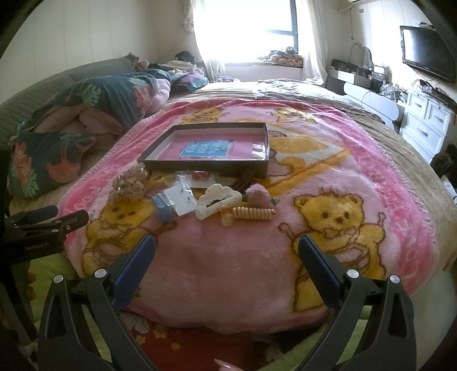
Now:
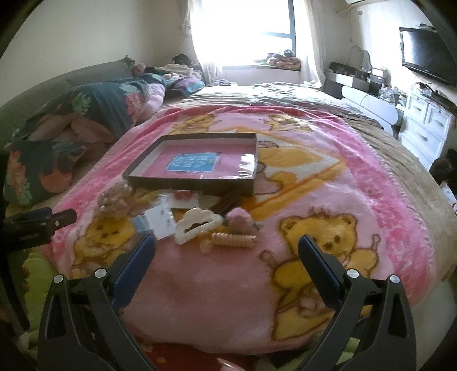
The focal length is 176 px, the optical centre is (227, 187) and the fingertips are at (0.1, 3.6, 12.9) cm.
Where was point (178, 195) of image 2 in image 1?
[196, 176]
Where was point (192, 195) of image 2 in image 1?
[210, 176]
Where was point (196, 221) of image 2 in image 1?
[216, 197]
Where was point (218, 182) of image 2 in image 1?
[234, 163]
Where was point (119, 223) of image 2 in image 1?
[136, 204]
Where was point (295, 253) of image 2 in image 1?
[310, 225]
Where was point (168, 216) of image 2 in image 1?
[187, 193]
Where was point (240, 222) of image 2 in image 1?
[259, 197]
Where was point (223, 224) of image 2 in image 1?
[243, 200]
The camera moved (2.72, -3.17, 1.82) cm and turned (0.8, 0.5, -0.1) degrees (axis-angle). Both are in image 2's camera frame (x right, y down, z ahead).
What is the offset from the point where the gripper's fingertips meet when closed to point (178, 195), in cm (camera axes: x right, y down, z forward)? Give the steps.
In image 1: (196, 176)
Lens distortion: small
Corrected for the turn = (196, 176) rotated by (-0.8, -0.5, 0.1) degrees = (194, 178)
Shift in y = 178 − 195 = -17 px
Pixels from centre = 178 − 187 = -9 px
Depth = (focal length × move down − pixels from centre × move ahead) / shift = (176 × (-3.17) − (-9) × 1.82) / (-17) = (-557.92 − (-16.38)) / (-17) = -541.54 / (-17) = 31.9 cm
Right of the camera ≈ -9.0 cm
Down from the camera ≈ 1.6 cm
Offset = (right, down, depth) − fingertips = (-9.0, 1.6, 31.9) − (0.1, 3.6, 12.9) = (-9.1, -2.0, 19.0) cm
Between the fingers? no
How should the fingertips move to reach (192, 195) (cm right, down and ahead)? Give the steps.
In image 1: (210, 176)
Lens distortion: small
Corrected for the turn = (210, 176) rotated by (-0.8, -0.5, 0.1) degrees = (208, 178)
Shift in y = 178 − 195 = -17 px
Pixels from centre = 178 − 187 = -9 px
Depth = (focal length × move down − pixels from centre × move ahead) / shift = (176 × (-3.17) − (-9) × 1.82) / (-17) = (-557.92 − (-16.38)) / (-17) = -541.54 / (-17) = 31.9 cm
Right of the camera = (x − centre x) × depth / focal length = (192 − 227) × 31.9 / 176 = -6.3 cm
Down from the camera = (y − centre y) × depth / focal length = (195 − 187) × 31.9 / 176 = 1.4 cm
Offset = (right, down, depth) − fingertips = (-6.3, 1.4, 31.9) − (0.1, 3.6, 12.9) = (-6.4, -2.2, 19.0) cm
Between the fingers? no
